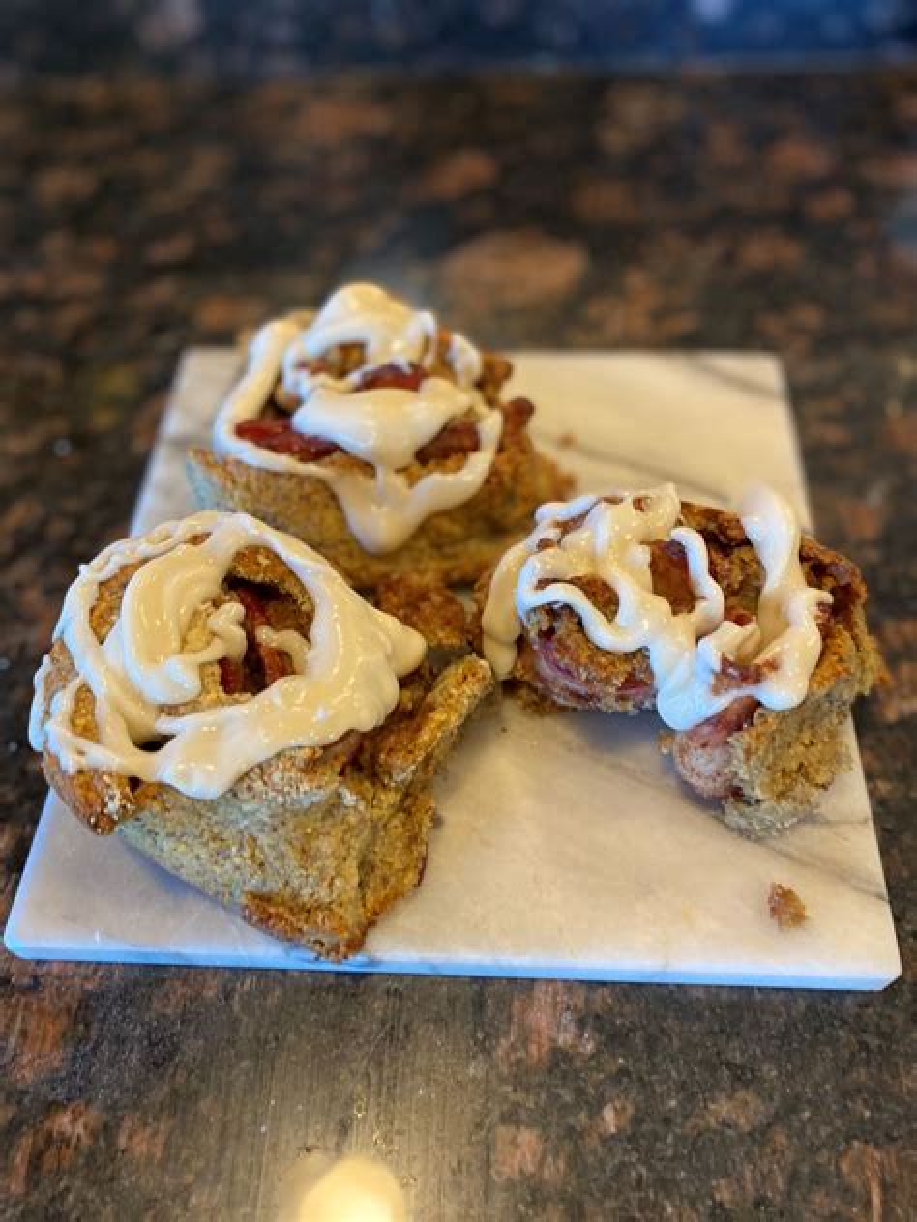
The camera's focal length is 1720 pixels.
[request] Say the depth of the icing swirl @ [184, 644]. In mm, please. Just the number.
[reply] 350
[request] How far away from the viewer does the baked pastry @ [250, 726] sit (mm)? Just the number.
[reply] 338
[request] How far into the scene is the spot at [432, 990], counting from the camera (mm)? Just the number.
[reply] 359
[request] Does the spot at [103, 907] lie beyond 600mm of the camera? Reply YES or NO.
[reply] NO
